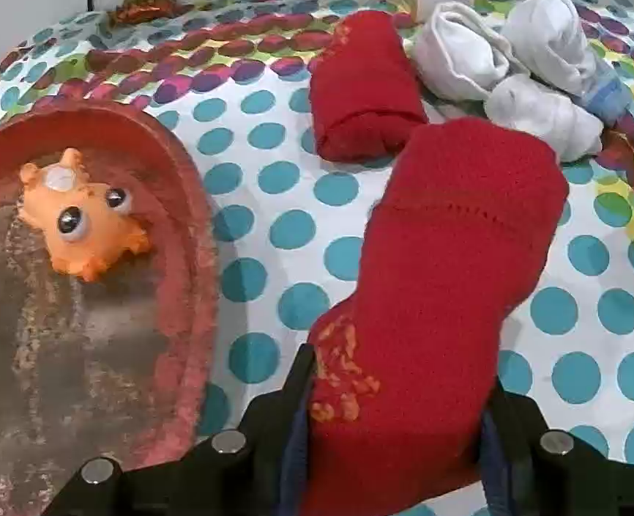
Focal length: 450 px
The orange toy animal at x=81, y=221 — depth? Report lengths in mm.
194 mm, roughly.

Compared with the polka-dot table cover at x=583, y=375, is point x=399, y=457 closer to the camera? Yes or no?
Yes

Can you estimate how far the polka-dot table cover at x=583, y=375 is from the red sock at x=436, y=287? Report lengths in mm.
Around 126 mm, point to point.

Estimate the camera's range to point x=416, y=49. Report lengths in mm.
It's roughly 241 mm from the lens.

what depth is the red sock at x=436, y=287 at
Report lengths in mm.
The camera is 91 mm from the red sock at x=436, y=287.

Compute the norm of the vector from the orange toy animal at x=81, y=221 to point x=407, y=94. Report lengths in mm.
Estimated: 176 mm.

